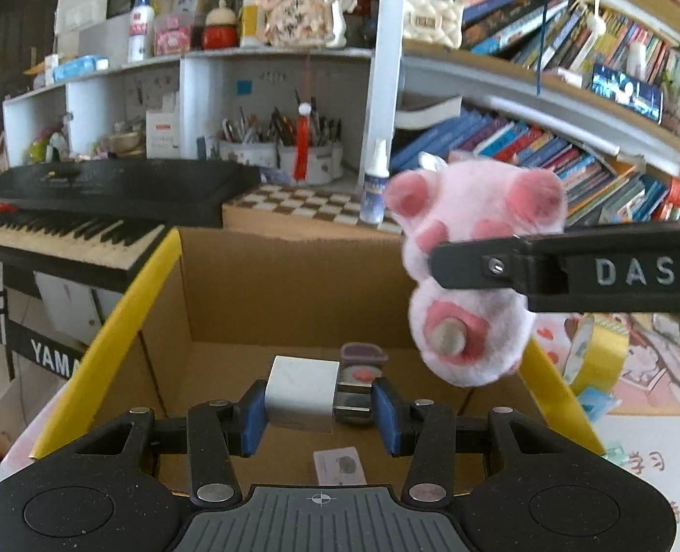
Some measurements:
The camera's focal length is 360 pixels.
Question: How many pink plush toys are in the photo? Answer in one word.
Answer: One

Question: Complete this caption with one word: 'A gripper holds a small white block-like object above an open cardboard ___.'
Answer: box

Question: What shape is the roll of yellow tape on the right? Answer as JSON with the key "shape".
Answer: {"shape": "ring"}

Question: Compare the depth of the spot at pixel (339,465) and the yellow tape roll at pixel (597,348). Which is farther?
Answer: the yellow tape roll

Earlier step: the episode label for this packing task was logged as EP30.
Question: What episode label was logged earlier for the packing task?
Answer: It was EP30

